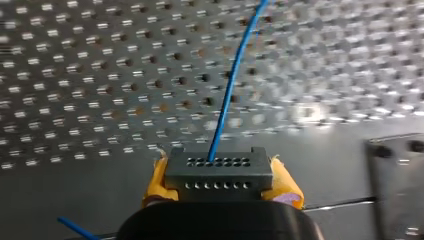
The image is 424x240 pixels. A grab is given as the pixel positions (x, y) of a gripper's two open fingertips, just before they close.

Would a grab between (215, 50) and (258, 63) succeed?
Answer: Yes

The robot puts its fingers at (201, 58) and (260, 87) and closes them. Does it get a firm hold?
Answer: Yes

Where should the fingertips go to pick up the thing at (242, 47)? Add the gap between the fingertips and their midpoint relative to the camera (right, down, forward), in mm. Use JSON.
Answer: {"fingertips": [[219, 53], [253, 64]], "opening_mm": 28, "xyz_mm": [19, -55, 238]}

